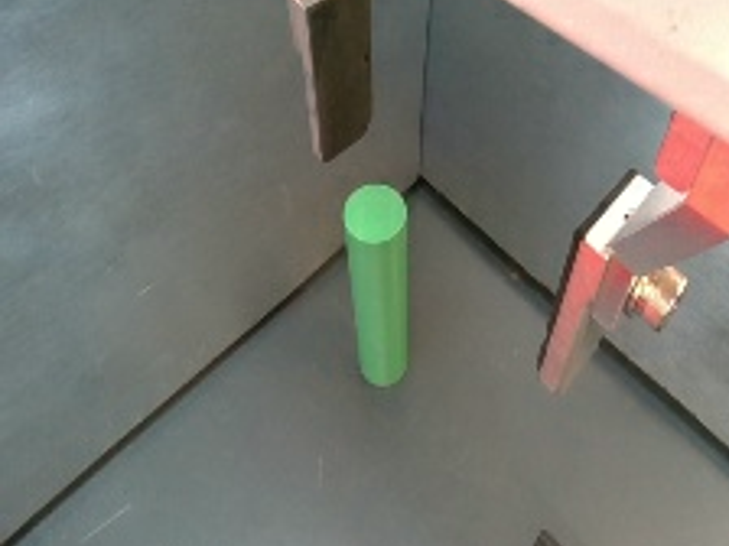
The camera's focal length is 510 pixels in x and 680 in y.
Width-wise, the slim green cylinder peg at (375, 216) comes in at 2.8 cm.
